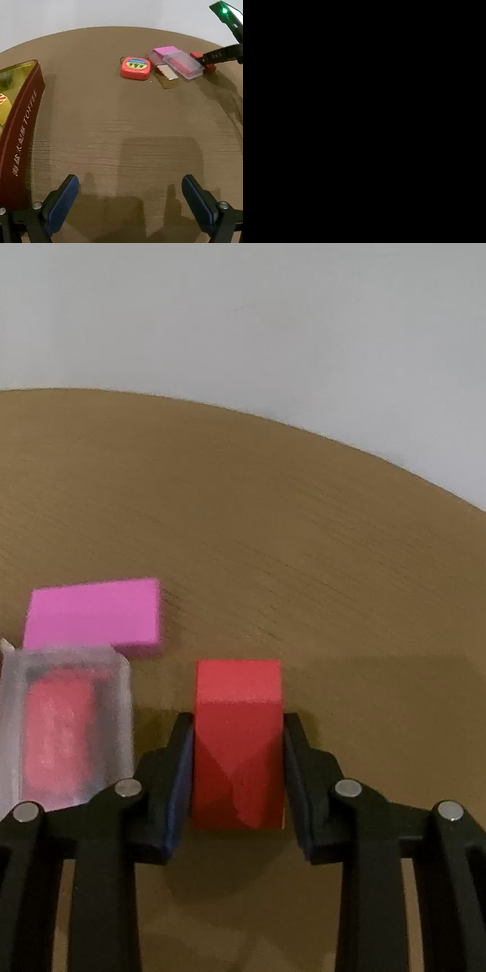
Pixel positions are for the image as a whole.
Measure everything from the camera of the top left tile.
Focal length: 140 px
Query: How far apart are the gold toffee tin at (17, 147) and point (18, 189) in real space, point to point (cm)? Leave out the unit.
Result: 5
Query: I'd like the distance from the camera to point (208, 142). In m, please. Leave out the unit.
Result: 0.16
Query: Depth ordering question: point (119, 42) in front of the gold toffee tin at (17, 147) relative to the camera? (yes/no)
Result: No.
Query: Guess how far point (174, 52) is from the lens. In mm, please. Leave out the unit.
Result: 257
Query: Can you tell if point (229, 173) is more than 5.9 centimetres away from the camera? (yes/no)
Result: Yes.
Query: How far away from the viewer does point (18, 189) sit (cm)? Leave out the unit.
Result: 11
